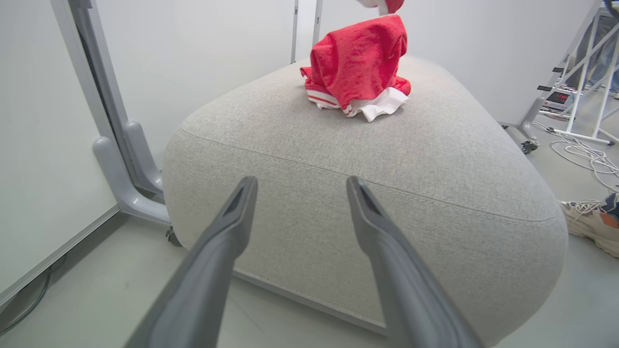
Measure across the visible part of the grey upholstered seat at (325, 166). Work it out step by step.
True size ≈ 50.1 cm
Edges: (190, 114), (564, 260)
Size in pixels = √((564 - 190)² + (260 - 114)²) = 401 px
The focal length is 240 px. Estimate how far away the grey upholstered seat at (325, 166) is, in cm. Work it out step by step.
Distance from the camera = focal length × true size / size in pixels = 240 × 50.1 / 401 = 30.0 cm
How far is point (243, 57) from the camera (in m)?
0.89
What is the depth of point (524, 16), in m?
0.97
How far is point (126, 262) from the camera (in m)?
0.50
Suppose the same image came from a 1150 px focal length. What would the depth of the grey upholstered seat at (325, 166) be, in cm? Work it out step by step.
Distance from the camera = focal length × true size / size in pixels = 1150 × 50.1 / 401 = 143.7 cm
